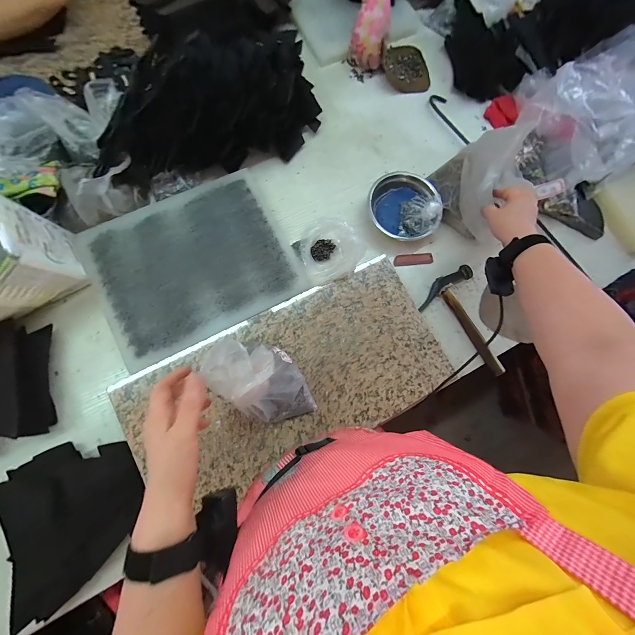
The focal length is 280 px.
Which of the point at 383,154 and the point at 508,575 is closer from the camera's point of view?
the point at 508,575

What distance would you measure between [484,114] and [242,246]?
28.93 inches

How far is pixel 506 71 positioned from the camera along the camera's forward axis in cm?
70.6

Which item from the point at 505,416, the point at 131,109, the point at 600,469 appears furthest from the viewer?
the point at 505,416

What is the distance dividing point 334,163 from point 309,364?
48.8 cm

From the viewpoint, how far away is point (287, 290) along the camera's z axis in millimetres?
554

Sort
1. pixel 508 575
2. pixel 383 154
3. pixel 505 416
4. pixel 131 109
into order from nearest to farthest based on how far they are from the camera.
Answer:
1. pixel 508 575
2. pixel 131 109
3. pixel 383 154
4. pixel 505 416

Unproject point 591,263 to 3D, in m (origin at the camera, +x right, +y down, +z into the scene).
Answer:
(0.706, -0.139, 0.711)

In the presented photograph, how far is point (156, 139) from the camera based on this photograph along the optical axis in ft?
1.648

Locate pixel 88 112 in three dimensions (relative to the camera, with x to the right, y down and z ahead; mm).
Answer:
(-449, -402, 543)

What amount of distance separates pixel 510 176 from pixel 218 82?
0.605 metres

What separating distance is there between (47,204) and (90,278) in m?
0.163

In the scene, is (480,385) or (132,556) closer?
(132,556)

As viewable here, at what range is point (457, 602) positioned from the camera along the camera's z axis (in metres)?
0.156

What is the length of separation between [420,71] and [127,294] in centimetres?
90.8

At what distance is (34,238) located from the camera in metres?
0.449

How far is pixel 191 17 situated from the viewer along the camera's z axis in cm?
55.4

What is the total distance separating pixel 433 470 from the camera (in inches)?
9.24

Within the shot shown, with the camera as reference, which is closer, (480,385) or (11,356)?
(11,356)

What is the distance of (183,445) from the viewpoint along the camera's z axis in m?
0.262

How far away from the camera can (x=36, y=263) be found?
0.438m

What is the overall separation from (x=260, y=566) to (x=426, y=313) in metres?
0.530

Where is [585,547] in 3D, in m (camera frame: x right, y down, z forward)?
(0.158, 0.136, 0.163)
